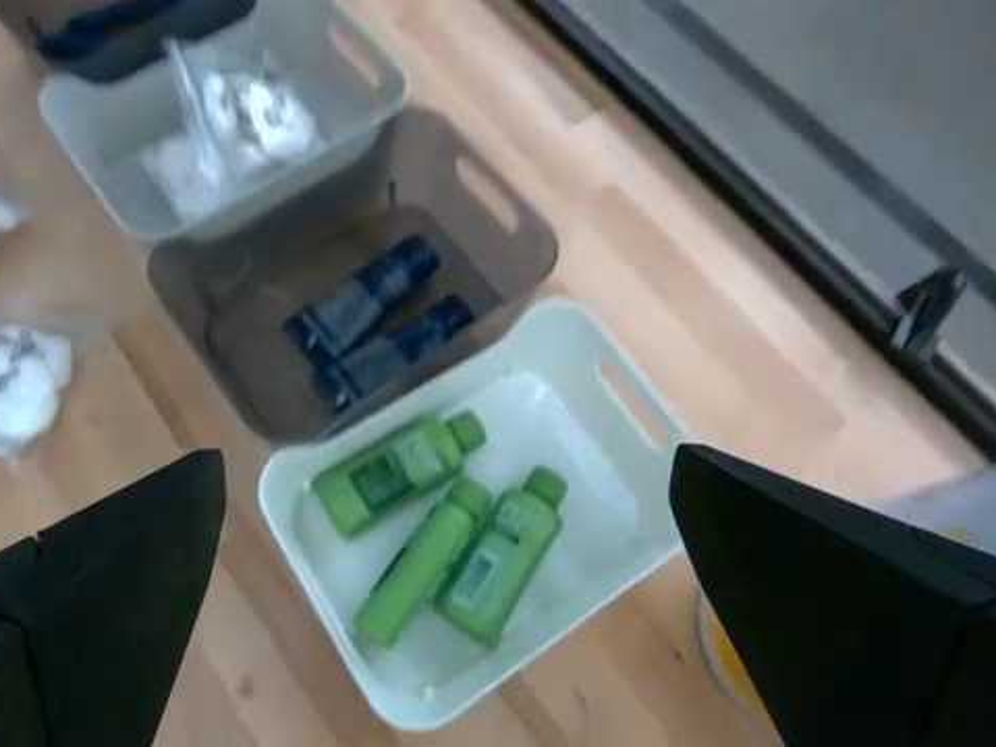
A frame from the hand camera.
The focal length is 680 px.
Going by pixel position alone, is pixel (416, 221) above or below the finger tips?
Above
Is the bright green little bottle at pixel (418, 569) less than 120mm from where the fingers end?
No
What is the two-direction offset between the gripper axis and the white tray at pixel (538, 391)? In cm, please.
7.5 to the right, 10.4 down
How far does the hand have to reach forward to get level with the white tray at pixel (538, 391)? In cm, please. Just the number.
29.3
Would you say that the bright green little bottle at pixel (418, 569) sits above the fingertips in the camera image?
No
